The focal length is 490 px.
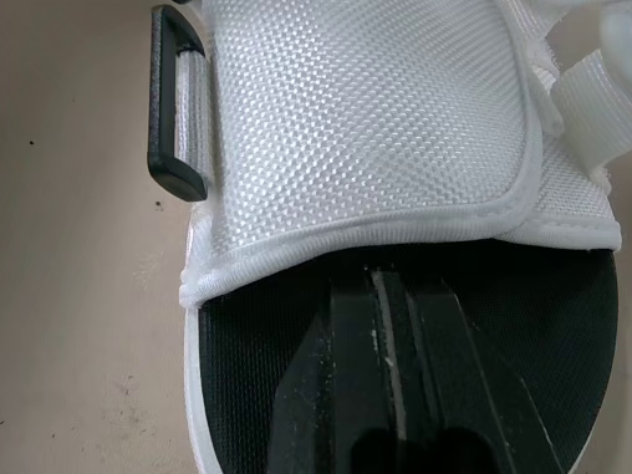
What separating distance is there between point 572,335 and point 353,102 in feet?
0.25

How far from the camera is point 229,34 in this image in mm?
101

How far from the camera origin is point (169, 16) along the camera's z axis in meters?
0.09

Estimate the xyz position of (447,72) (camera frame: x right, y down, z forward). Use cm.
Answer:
(2.7, -3.4, 9.9)

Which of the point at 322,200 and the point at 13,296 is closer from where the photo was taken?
the point at 322,200

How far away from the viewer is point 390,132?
0.09 metres

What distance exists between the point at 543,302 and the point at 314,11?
83 mm

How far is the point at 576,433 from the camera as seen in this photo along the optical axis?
10.7 centimetres

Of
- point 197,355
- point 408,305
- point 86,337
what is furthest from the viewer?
point 86,337

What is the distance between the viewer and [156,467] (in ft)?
0.34

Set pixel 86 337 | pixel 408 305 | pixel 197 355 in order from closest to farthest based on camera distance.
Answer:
pixel 408 305 → pixel 197 355 → pixel 86 337

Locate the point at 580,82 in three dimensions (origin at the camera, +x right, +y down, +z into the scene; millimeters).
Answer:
(63, -37, 112)

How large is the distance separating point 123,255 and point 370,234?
7.9cm

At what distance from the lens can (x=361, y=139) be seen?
0.09 meters

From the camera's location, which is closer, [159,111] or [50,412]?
[159,111]

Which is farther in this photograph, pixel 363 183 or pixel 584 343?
pixel 584 343

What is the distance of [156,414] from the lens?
11.1cm

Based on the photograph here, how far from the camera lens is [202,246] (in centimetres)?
9.1

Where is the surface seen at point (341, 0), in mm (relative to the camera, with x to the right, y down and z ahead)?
(5, -48, 97)

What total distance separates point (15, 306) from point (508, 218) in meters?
0.12

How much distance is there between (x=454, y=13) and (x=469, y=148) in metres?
0.04

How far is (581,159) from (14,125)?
0.17 metres

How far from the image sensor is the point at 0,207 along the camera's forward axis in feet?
0.45
